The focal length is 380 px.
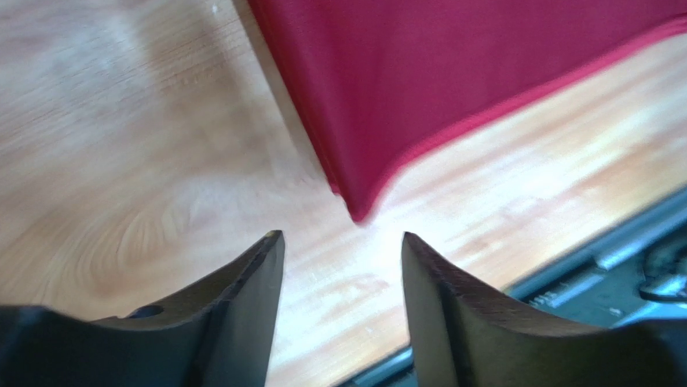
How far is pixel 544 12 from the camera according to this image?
186 millimetres

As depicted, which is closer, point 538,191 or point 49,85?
point 49,85

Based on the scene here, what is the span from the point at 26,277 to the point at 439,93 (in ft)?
0.668

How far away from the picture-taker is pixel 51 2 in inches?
4.72

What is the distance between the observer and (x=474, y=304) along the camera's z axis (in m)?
0.080

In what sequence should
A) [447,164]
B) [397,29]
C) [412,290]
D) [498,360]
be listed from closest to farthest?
1. [498,360]
2. [412,290]
3. [397,29]
4. [447,164]

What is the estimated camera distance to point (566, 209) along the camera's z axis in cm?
27.2

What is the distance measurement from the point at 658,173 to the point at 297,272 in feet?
0.957

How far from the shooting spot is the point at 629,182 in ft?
0.932

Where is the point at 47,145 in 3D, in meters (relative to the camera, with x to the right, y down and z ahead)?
(-0.110, -0.018, 0.138)

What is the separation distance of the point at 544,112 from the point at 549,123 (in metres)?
0.010

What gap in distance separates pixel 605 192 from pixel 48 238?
34.3 centimetres

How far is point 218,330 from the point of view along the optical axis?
0.241ft

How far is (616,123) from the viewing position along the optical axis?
245 mm

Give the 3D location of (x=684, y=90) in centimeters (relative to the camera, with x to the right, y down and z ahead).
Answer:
(23.3, -7.0, 25.3)

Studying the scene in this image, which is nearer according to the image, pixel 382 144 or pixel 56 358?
pixel 56 358

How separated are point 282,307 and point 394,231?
79 millimetres

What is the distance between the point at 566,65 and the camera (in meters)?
0.207

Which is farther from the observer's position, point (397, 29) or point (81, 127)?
point (397, 29)

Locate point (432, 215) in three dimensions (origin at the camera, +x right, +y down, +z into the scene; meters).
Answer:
(0.054, 0.013, 0.227)

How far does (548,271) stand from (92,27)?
336mm

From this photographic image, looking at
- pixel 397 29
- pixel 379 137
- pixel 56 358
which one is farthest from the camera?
pixel 379 137

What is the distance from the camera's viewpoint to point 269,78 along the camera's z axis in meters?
0.155
